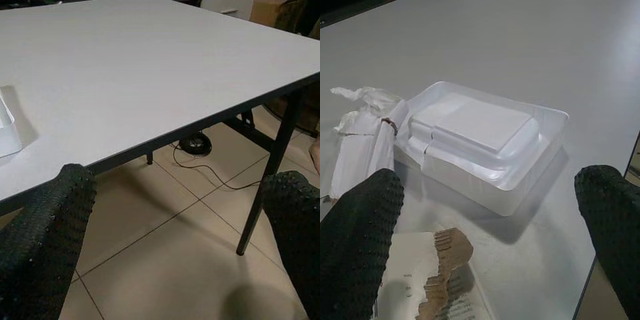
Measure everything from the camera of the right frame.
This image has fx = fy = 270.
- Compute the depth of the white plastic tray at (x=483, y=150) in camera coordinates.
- 0.188 m
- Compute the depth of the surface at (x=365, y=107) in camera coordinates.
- 0.213 m
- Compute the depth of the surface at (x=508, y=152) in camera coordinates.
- 0.188 m
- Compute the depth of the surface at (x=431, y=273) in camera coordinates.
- 0.143 m
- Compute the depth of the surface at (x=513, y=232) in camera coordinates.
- 0.168 m
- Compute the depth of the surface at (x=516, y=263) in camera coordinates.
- 0.155 m
